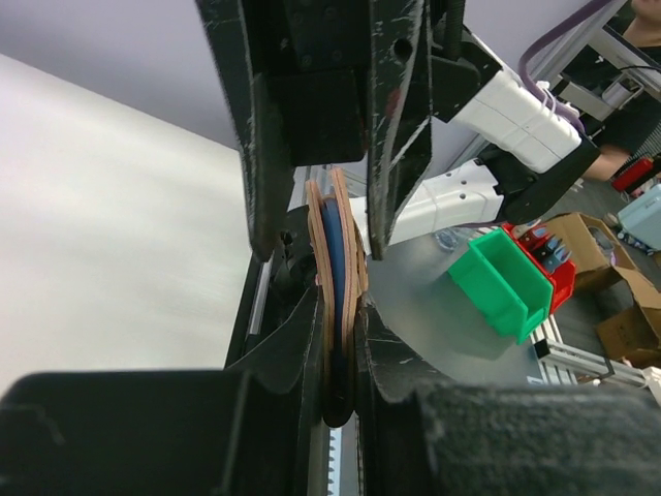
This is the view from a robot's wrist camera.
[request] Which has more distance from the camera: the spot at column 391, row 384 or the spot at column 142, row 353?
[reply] the spot at column 142, row 353
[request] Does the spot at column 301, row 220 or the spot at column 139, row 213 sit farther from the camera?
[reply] the spot at column 139, row 213
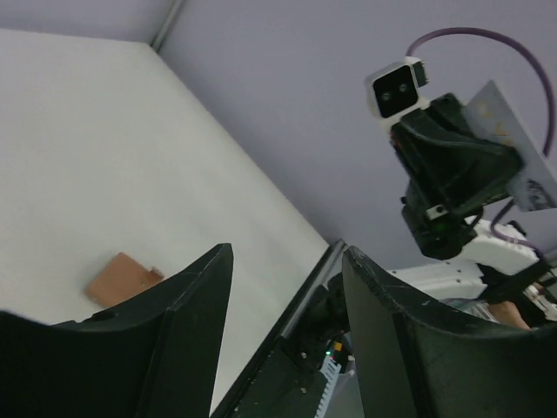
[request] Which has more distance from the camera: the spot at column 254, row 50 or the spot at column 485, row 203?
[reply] the spot at column 254, row 50
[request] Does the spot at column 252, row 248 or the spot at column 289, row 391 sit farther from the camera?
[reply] the spot at column 252, row 248
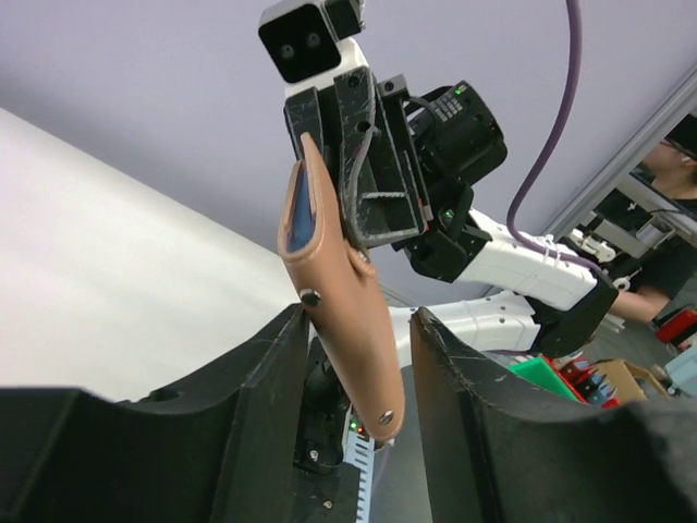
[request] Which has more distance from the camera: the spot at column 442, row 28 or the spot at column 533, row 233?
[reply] the spot at column 533, row 233
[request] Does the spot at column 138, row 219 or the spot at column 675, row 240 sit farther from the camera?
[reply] the spot at column 675, row 240
